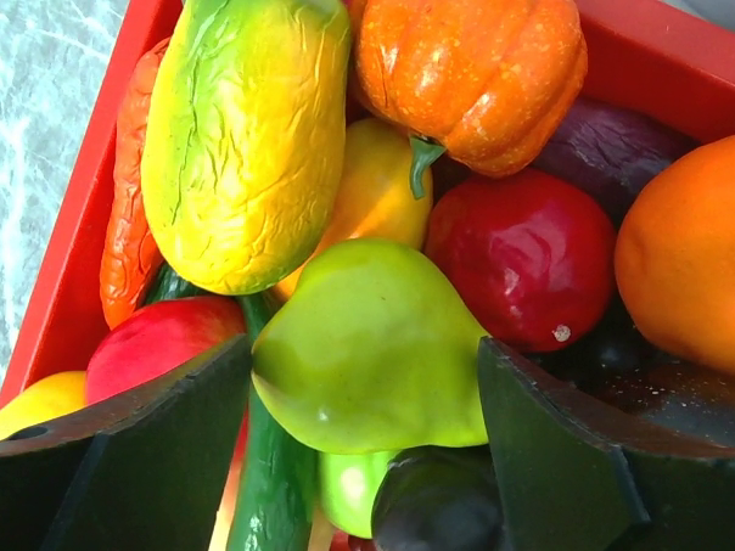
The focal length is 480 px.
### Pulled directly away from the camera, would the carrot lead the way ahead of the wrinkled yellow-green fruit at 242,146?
yes

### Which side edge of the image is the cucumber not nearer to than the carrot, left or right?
left

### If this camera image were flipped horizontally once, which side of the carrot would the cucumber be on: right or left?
left

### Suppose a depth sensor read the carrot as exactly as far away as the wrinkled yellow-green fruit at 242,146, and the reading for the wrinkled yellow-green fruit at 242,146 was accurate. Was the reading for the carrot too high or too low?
too low

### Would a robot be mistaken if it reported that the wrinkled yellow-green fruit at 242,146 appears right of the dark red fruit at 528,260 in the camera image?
yes

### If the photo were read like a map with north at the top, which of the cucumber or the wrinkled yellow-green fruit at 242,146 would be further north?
the wrinkled yellow-green fruit

